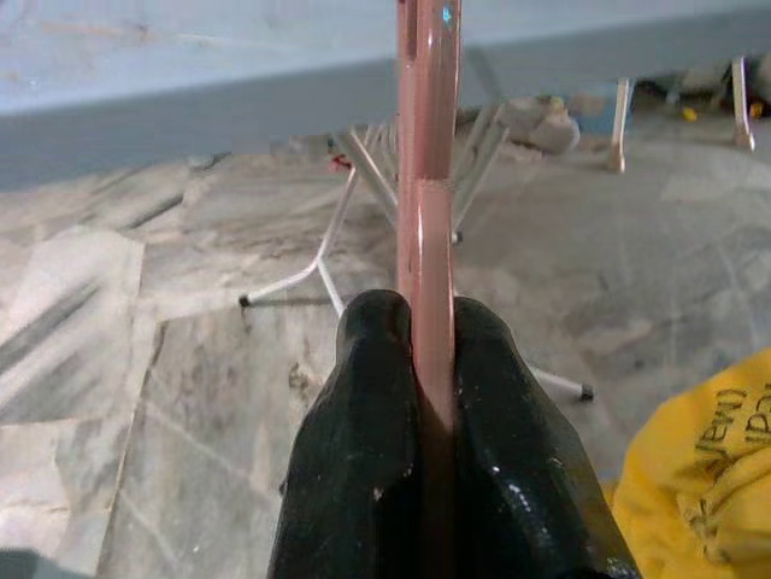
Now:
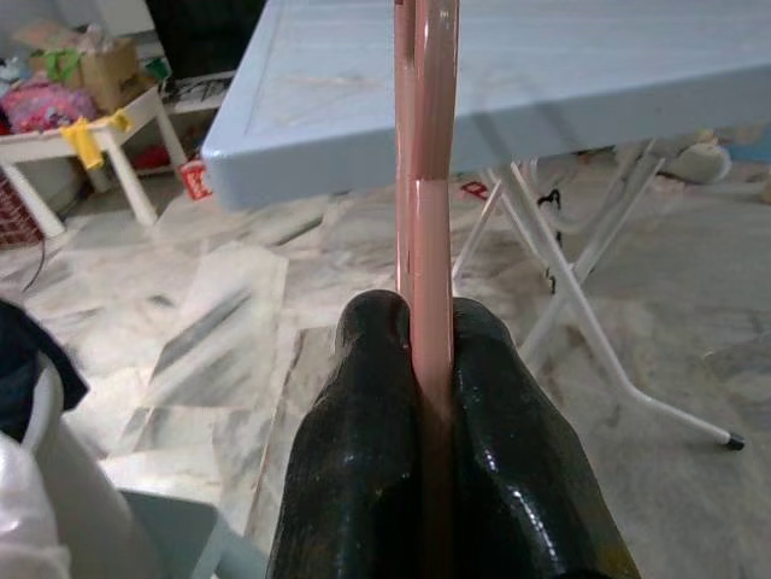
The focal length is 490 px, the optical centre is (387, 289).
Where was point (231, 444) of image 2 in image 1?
[80, 460]
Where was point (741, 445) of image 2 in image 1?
[591, 396]
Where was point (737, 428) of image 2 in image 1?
[589, 381]
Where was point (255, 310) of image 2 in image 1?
[106, 304]
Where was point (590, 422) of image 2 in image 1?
hidden
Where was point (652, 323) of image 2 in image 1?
[516, 289]
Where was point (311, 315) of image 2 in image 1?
[172, 304]
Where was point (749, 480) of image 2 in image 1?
[599, 427]
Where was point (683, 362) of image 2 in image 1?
[544, 324]
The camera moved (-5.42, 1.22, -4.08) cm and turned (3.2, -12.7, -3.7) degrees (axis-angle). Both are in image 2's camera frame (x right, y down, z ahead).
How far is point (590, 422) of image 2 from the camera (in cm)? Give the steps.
Same point in image 1: hidden, so can't triangulate
Depth by eye ≈ 100.8 cm
